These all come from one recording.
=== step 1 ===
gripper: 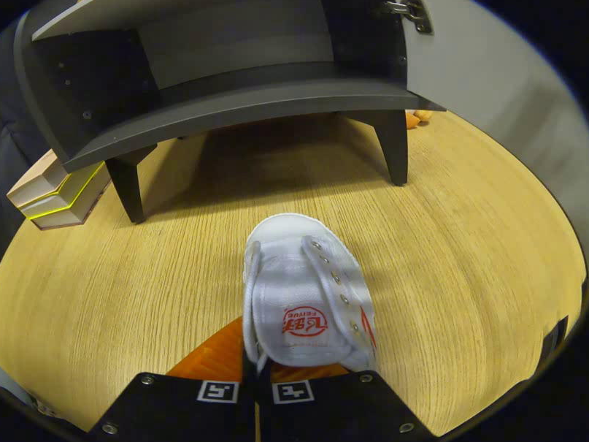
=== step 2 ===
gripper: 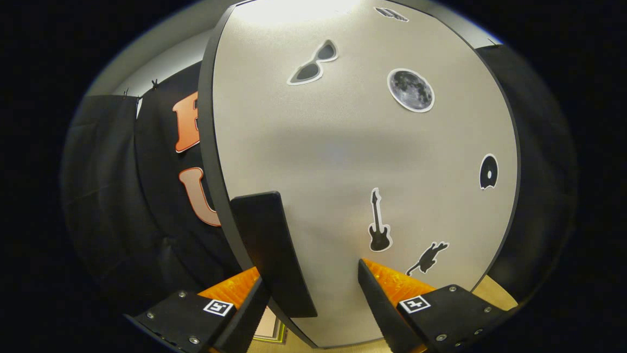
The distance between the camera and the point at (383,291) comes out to 3.2 inches.
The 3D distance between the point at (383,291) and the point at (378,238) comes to 2.2 inches.
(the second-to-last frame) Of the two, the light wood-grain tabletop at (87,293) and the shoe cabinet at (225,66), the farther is the shoe cabinet.
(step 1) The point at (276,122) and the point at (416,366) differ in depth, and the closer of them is the point at (416,366).
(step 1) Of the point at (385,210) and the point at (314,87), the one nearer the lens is the point at (314,87).
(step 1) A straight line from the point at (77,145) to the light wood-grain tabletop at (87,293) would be 7.2 inches long.
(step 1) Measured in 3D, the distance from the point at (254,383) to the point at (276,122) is 16.8 inches.
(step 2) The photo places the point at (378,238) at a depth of 5.1 inches.
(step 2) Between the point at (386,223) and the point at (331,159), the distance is 2.8 inches.
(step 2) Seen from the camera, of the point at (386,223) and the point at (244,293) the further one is the point at (386,223).
